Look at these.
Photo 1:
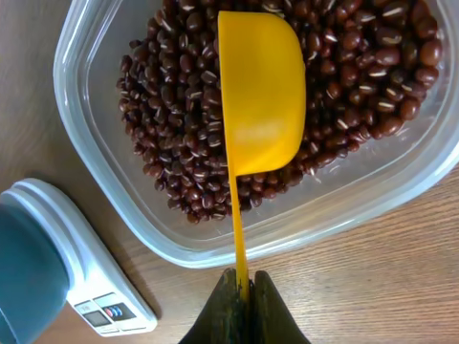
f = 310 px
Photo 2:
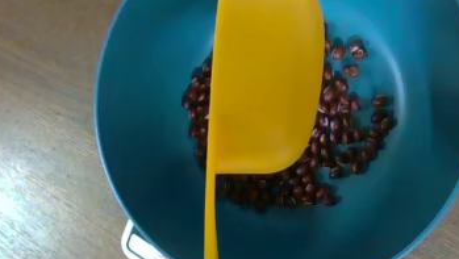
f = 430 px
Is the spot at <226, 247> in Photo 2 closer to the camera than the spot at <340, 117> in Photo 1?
No

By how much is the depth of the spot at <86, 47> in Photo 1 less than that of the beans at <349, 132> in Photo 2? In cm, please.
9.6 centimetres

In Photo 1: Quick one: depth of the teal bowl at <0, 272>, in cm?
28.3 centimetres

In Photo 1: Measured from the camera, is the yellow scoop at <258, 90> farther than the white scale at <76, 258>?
No

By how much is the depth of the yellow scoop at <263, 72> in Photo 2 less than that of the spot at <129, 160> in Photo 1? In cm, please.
4.2 centimetres

